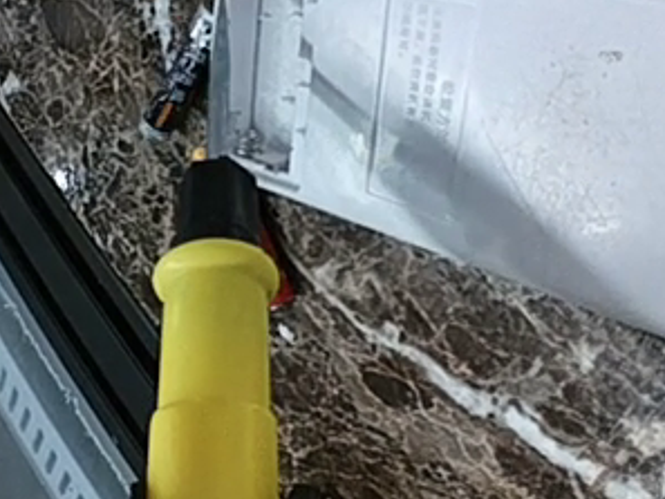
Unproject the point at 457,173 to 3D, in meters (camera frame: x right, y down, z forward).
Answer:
(0.021, -0.013, 0.130)

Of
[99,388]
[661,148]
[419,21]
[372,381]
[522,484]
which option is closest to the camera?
[661,148]

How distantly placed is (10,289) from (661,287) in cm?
24.6

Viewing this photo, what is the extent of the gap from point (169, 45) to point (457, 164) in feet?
0.329

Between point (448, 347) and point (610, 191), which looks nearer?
point (610, 191)

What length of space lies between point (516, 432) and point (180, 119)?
0.373ft

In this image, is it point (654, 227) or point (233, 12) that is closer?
point (654, 227)

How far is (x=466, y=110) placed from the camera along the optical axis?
12.5 centimetres

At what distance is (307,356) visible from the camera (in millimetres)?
189

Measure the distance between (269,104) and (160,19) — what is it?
6.0 centimetres

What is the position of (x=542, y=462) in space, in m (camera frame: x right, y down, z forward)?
(0.044, 0.044, 0.152)

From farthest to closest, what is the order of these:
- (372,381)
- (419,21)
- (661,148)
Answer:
(372,381) > (419,21) > (661,148)

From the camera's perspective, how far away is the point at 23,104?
0.252 metres

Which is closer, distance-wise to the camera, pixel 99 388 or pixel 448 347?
pixel 448 347

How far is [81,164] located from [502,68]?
158 millimetres

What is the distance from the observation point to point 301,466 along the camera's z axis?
20.0cm

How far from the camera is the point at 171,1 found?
0.624 feet

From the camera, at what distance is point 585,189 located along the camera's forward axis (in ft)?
0.377

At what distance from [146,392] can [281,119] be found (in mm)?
120

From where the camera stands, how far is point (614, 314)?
0.118 meters

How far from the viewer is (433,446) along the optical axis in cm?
16.9

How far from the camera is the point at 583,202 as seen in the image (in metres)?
0.116

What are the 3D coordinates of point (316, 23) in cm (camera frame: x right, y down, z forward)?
(-0.2, -4.3, 14.2)
